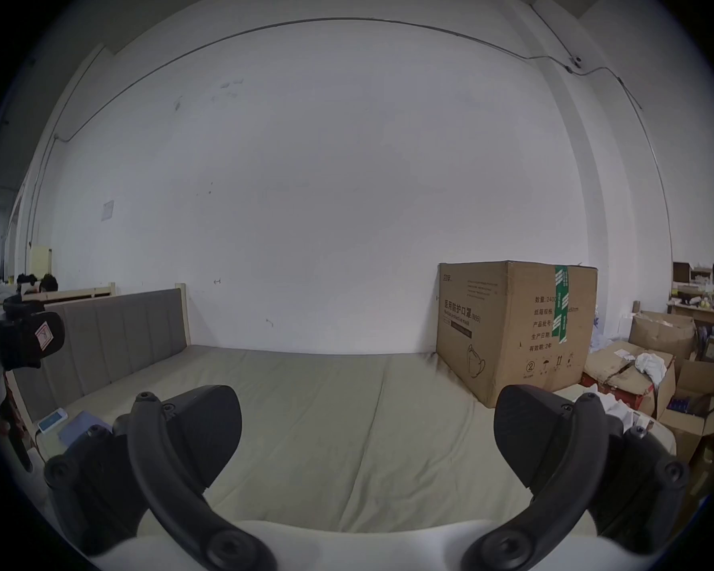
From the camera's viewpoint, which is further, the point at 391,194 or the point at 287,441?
the point at 391,194

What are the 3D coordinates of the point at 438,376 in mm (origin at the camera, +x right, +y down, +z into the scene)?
(349, 393, 887)

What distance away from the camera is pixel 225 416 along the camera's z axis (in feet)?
0.233

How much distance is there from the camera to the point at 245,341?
1.194 metres

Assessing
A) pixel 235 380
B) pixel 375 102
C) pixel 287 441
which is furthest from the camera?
pixel 375 102

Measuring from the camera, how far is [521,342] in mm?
593

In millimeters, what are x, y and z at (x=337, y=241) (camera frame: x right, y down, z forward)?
(-105, -230, 1171)

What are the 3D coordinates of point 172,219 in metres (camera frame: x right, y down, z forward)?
(-1.220, -0.428, 1.132)

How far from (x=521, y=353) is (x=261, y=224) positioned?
4.362 feet

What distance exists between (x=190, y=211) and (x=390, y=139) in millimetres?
1295

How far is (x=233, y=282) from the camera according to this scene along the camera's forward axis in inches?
46.13

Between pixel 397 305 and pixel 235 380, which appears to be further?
pixel 397 305

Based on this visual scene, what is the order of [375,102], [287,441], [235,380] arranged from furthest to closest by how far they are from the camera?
[375,102]
[235,380]
[287,441]

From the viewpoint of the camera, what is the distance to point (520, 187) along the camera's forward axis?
45.21 inches

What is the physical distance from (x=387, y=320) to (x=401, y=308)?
100 millimetres

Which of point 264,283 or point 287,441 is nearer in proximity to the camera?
point 287,441

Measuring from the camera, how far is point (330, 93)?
110.0 centimetres

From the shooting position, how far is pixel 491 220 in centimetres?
116.8

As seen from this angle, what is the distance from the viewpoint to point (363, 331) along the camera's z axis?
1.203 m

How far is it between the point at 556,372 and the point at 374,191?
3.976 feet

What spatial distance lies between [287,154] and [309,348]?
110.8 centimetres

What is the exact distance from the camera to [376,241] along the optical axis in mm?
1175

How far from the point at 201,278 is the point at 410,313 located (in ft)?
4.072
